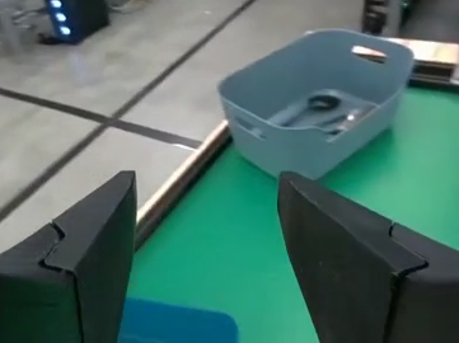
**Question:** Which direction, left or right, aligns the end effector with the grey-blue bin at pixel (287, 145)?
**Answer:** right

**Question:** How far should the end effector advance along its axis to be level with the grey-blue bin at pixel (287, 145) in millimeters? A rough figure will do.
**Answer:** 386 millimetres

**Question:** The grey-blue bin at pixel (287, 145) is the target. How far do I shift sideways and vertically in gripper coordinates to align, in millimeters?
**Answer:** 140 millimetres to the right, 157 millimetres down

